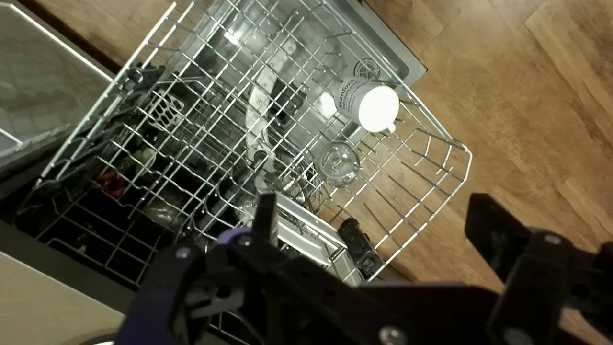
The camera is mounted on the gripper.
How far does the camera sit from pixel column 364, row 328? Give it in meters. approx. 0.071 meters
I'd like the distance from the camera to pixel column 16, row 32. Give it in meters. approx. 0.866 meters
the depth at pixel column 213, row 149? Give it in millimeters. approx. 697 millimeters
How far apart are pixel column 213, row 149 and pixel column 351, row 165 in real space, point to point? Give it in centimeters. approx. 28.7 centimeters
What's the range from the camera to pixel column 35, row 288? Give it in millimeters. approx. 382 millimeters
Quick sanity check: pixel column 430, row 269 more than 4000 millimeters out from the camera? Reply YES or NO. NO
